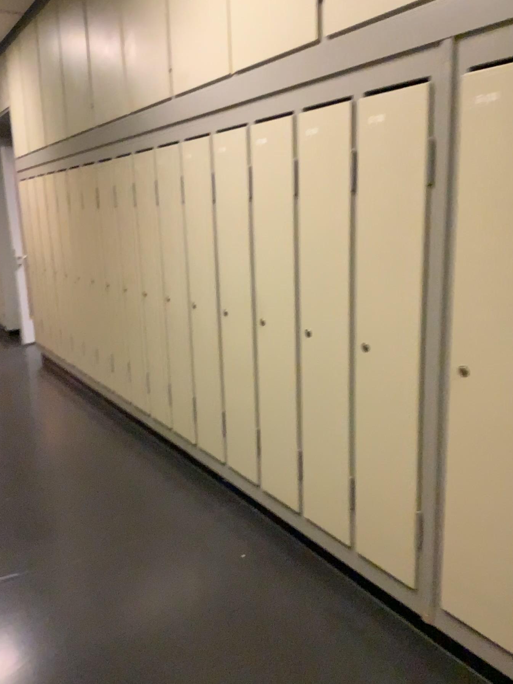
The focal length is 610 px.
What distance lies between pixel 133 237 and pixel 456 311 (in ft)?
8.02

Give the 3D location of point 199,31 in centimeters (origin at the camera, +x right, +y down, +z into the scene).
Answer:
(-25, -139, 272)

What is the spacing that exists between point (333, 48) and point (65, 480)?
8.31ft

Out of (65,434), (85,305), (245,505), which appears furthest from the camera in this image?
(85,305)

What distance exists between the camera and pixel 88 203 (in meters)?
4.36

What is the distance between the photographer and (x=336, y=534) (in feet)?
7.66

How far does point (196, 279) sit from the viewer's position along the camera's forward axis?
3064mm

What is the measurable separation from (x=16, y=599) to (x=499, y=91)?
232 cm

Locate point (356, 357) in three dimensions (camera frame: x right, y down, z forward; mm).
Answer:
(347, 53, 2099)

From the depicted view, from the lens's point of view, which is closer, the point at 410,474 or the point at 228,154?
the point at 410,474

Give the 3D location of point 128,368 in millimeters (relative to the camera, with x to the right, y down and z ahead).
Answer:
(-863, 179, 4092)

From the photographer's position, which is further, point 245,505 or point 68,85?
point 68,85

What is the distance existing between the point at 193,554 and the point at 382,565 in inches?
33.0

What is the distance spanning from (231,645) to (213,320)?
1470 mm

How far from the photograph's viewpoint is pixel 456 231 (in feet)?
5.52

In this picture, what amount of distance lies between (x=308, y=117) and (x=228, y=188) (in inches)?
24.5

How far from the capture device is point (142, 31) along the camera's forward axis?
3228 millimetres

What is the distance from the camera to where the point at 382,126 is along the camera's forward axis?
185 centimetres

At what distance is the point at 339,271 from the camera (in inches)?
83.6

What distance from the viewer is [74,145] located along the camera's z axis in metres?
4.35

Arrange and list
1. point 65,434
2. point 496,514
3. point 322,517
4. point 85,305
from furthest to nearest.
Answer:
1. point 85,305
2. point 65,434
3. point 322,517
4. point 496,514

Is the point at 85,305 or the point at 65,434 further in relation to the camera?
the point at 85,305

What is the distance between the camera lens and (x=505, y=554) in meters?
1.67
